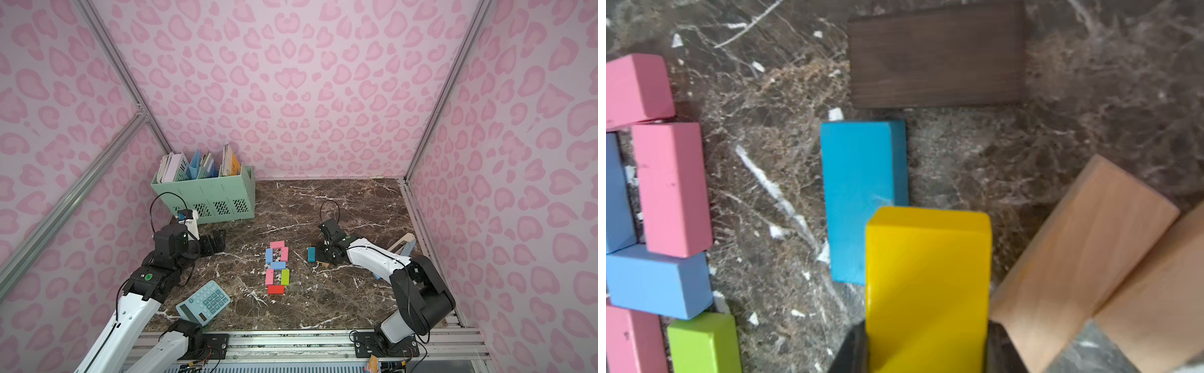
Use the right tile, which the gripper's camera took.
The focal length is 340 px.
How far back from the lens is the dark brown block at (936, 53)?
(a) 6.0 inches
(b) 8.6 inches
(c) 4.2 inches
(c) 4.2 inches
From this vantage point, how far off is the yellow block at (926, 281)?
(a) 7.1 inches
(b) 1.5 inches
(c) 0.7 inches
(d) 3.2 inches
(d) 3.2 inches
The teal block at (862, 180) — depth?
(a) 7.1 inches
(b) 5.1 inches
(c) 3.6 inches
(b) 5.1 inches
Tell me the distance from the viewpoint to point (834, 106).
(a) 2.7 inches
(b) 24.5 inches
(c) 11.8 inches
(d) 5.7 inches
(d) 5.7 inches
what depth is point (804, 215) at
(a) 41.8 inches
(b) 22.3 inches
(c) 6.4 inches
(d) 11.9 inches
(c) 6.4 inches
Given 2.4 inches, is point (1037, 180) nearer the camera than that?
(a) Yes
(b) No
(b) No
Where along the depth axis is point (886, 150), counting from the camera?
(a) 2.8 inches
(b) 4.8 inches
(b) 4.8 inches
